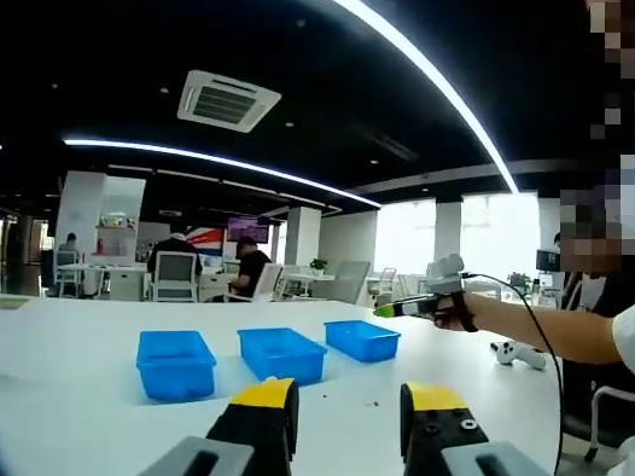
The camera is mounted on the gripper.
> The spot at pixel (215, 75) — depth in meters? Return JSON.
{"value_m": 1.74}
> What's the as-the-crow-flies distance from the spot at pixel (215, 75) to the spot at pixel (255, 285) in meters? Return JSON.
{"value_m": 1.96}
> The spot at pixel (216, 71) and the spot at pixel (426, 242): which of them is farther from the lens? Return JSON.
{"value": "spot at pixel (426, 242)"}
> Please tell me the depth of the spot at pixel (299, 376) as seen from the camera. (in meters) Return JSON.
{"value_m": 0.39}
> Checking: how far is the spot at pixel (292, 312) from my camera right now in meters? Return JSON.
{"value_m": 1.02}
